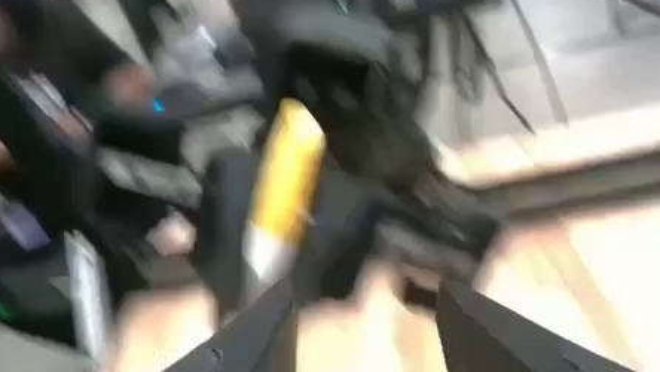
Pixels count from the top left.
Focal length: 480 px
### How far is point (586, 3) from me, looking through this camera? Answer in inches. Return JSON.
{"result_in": 121.2}

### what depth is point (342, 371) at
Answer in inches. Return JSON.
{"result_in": 17.7}

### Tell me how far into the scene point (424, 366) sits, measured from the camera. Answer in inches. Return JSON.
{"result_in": 17.1}

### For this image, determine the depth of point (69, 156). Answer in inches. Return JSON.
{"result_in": 19.0}

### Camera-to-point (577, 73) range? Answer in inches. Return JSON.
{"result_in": 98.6}

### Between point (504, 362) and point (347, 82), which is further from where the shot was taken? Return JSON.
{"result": "point (347, 82)"}

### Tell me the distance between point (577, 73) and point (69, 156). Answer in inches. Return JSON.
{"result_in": 102.1}

